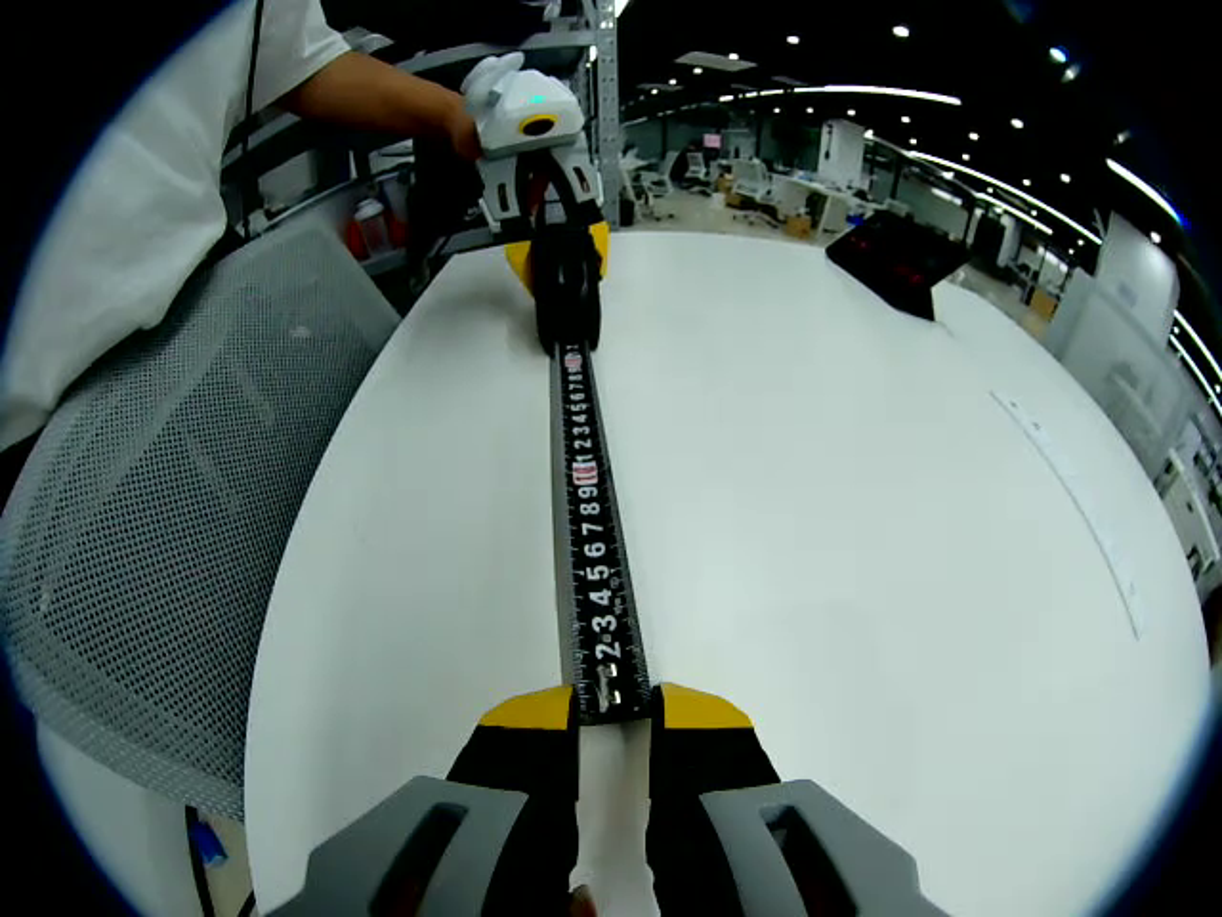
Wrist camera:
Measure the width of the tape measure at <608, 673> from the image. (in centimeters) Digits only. 3
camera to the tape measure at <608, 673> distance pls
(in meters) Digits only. 0.12
